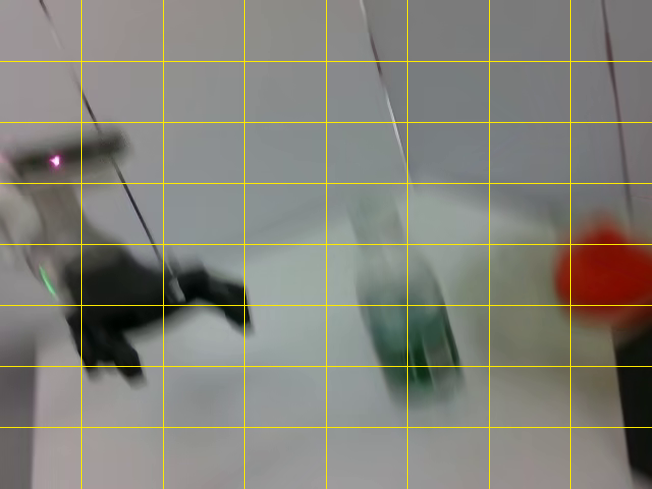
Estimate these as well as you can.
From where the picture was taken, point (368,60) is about 91.6cm away.
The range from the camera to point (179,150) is 84.4cm.
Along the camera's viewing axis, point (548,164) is 71.2cm out.
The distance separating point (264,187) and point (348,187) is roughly 13.6cm.
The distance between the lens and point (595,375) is 45.5cm.
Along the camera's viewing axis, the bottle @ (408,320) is 42.0cm out.
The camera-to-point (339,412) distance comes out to 50.6cm.
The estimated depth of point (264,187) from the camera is 90.6cm.
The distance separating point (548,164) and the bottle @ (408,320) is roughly 38.0cm.
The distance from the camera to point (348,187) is 95.8cm.
